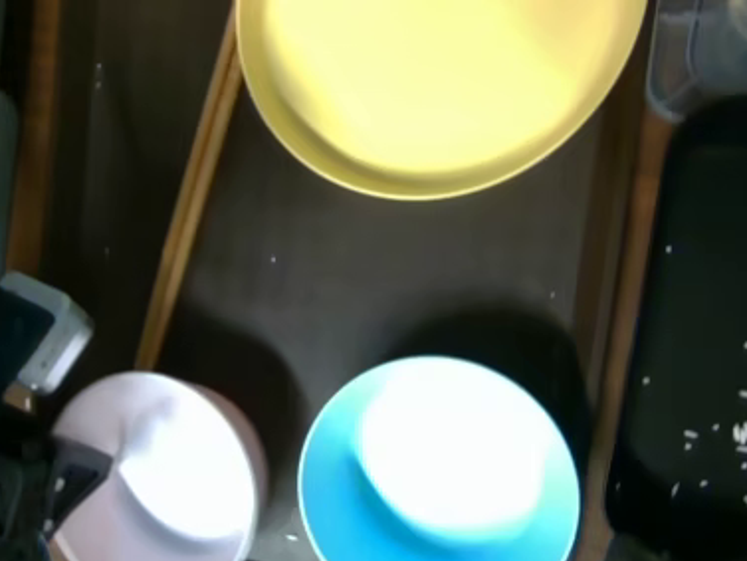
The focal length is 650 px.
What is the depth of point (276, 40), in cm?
32.8
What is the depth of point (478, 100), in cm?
30.2
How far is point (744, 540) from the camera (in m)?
0.28
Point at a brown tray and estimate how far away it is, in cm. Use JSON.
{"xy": [320, 280], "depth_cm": 33.4}
